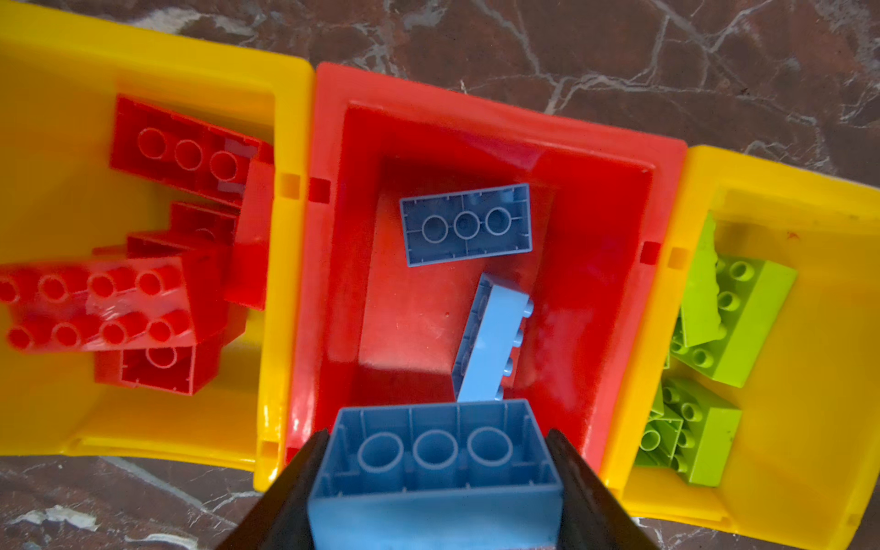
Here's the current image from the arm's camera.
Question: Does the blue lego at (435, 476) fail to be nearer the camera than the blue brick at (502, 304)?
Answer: no

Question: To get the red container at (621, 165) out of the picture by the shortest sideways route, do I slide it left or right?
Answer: right

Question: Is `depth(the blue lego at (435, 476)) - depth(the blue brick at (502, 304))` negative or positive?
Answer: negative

